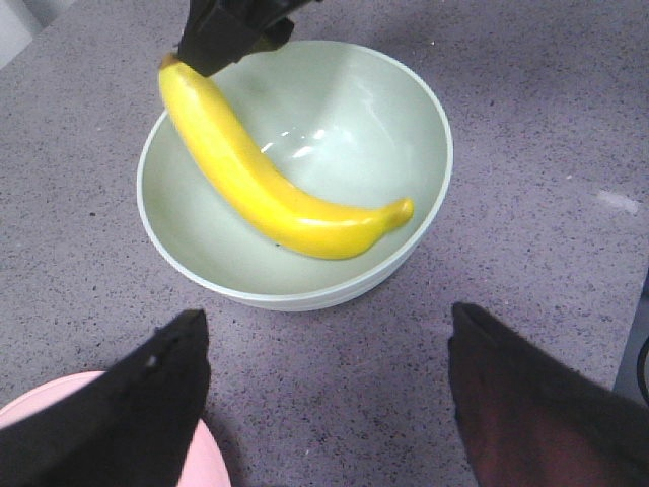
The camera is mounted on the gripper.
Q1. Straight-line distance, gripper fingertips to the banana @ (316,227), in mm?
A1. 204

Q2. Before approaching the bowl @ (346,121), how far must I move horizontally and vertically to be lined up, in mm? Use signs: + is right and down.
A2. (21, -10)

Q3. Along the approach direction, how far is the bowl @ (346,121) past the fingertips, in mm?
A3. 294

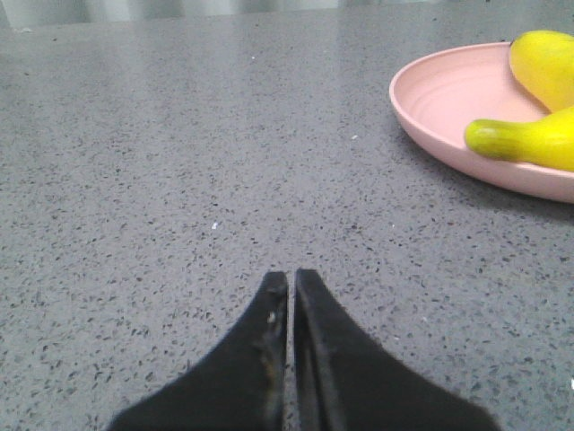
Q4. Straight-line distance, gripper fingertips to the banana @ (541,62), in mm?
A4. 262

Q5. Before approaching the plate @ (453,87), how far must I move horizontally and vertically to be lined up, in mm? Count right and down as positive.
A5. (128, -32)

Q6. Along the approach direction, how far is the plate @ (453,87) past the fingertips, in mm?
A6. 241

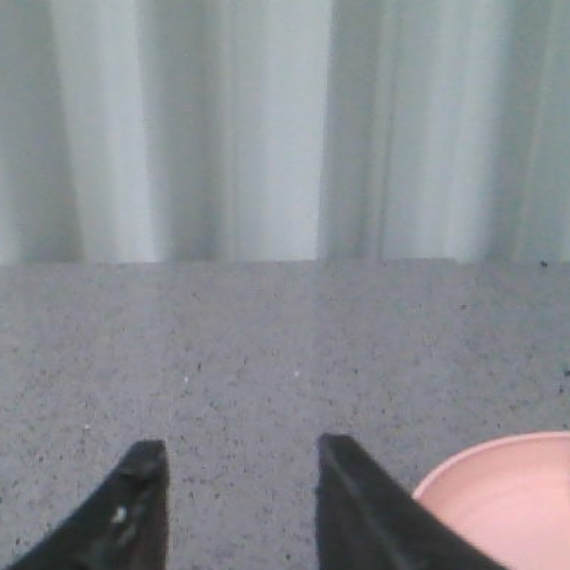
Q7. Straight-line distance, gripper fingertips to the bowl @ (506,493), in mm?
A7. 282

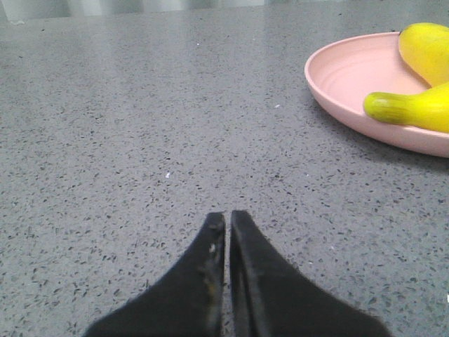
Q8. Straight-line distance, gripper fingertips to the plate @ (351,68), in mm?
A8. 271

